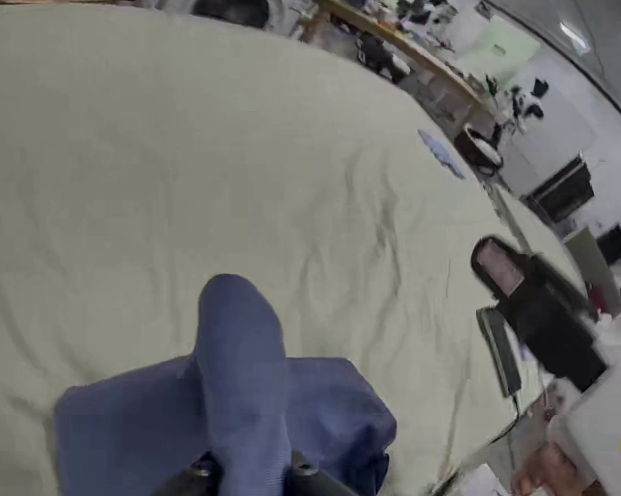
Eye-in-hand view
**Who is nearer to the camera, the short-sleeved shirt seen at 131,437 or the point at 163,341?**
The short-sleeved shirt seen at 131,437.

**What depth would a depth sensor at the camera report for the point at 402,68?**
Roughly 3975 millimetres.

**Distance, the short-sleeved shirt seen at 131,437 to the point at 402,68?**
Roughly 4857 millimetres.

